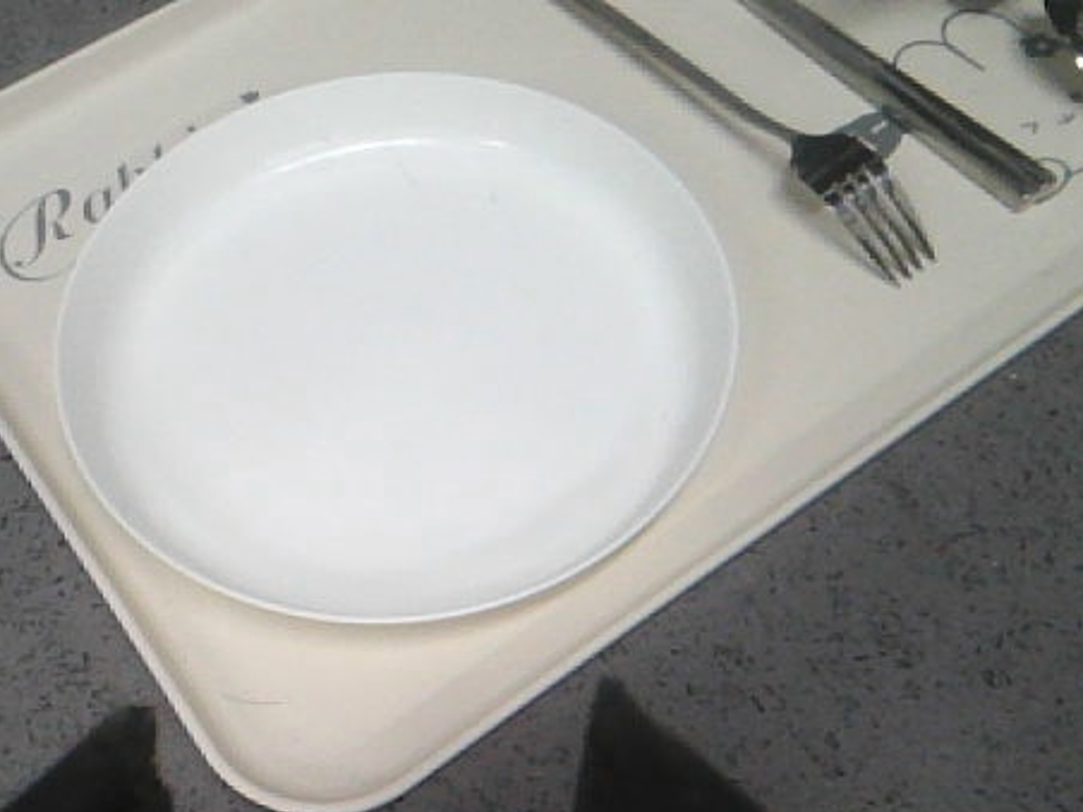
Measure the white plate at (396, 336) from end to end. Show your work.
True span ≈ 18.4 cm
Edge pixels: (58, 348), (734, 348)
Apparent span = 734 - 58 = 676 px
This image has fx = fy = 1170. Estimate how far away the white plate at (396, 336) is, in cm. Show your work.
Distance = focal length * true span / apparent span = 1170 * 18.4 / 676 = 31.8 cm
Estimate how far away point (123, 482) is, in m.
0.313
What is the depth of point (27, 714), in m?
0.295
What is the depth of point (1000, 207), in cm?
34.5
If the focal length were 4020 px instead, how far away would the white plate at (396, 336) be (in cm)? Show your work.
Distance = focal length * true span / apparent span = 4020 * 18.4 / 676 = 109.4 cm
